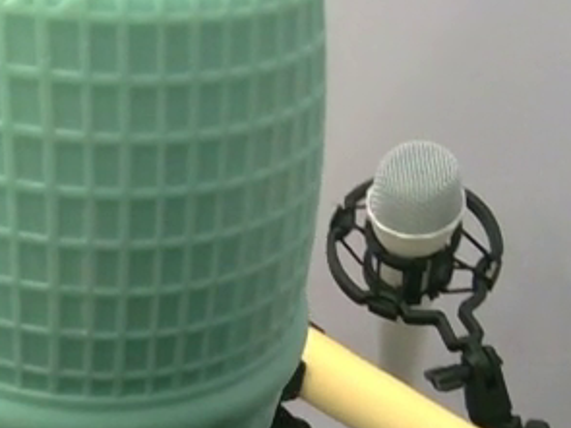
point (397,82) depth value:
25in
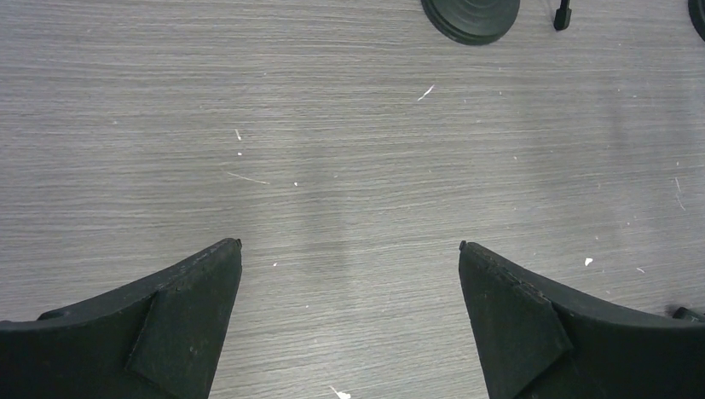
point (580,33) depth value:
16in
